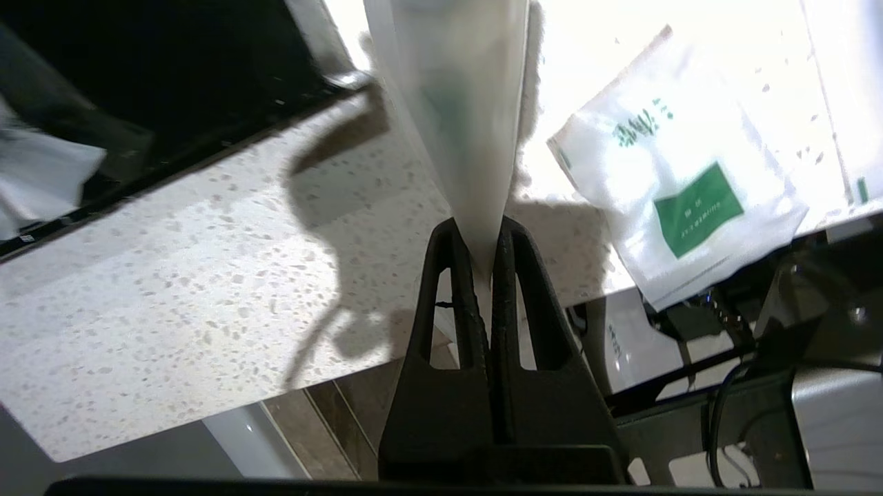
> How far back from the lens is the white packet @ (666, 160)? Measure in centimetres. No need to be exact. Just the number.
16
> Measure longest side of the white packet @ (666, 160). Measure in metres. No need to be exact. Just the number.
0.09
